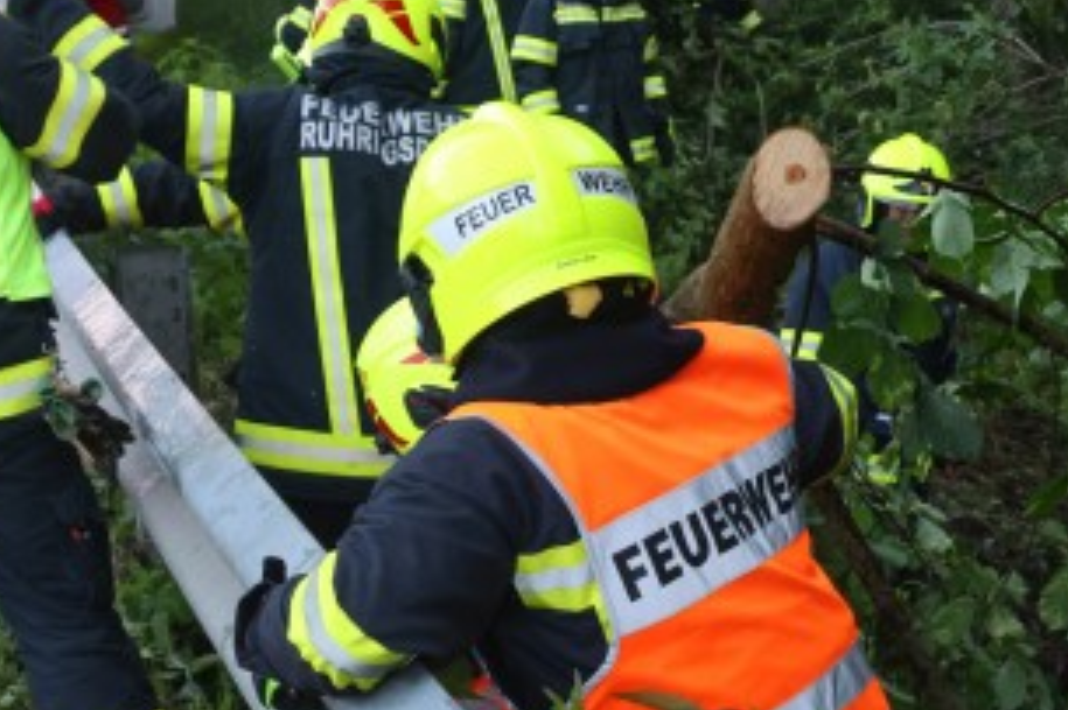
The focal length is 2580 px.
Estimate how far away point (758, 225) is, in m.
3.74
